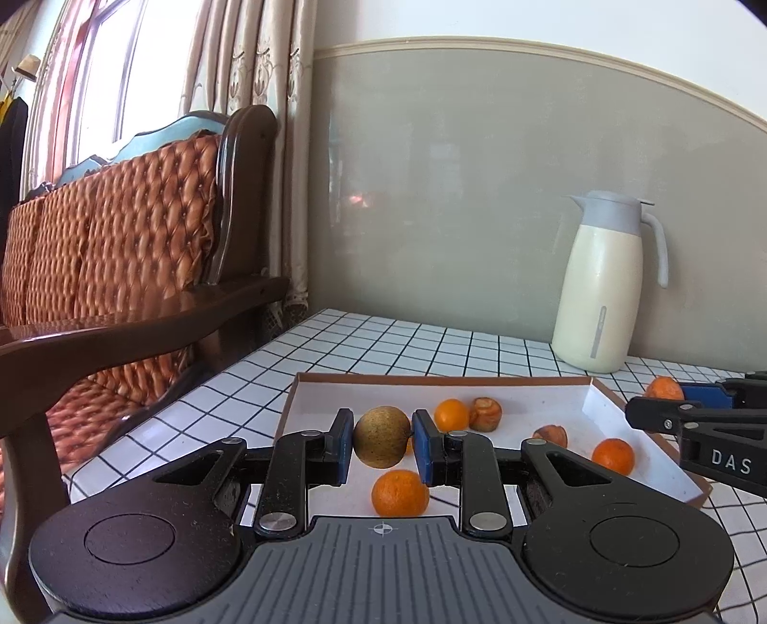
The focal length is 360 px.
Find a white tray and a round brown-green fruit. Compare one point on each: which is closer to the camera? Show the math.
White tray: at (579, 403), depth ≈ 37.7 cm
Round brown-green fruit: at (382, 432), depth ≈ 13.5 cm
Comparison: 13.5 < 37.7
Closer to the camera: round brown-green fruit
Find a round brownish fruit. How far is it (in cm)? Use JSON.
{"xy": [485, 412], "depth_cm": 34.1}
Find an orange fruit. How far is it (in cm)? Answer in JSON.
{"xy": [398, 495], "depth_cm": 22.2}
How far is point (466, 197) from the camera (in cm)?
61.7
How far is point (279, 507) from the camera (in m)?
0.07
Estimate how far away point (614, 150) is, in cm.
49.9
